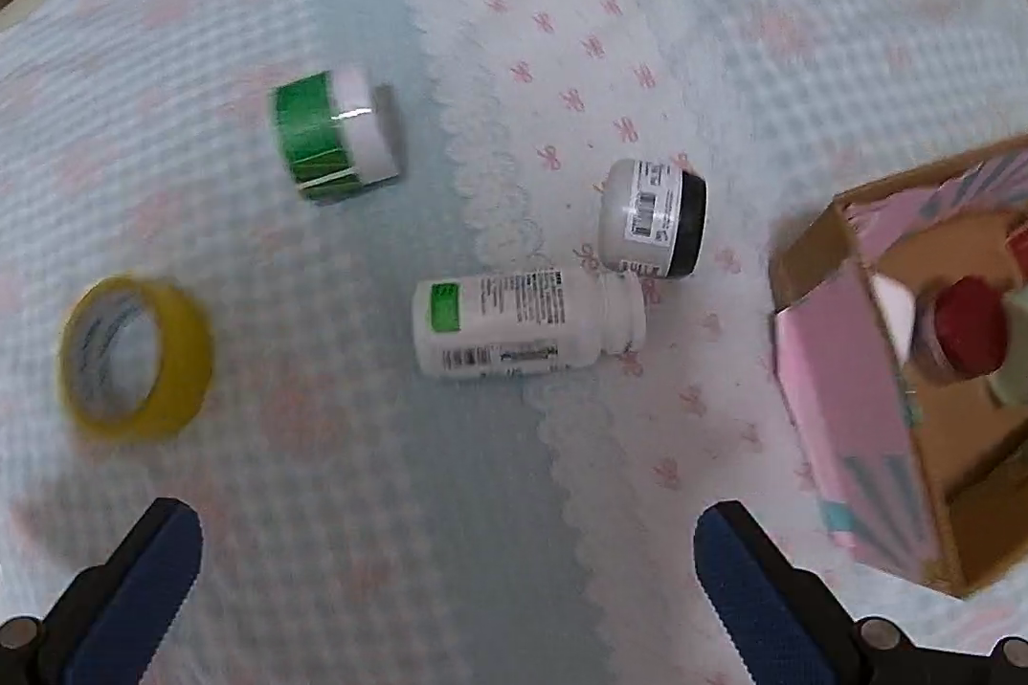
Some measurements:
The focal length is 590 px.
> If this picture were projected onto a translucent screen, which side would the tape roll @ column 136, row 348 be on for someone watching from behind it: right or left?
right
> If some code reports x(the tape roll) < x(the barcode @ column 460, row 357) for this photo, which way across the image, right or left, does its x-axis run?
right
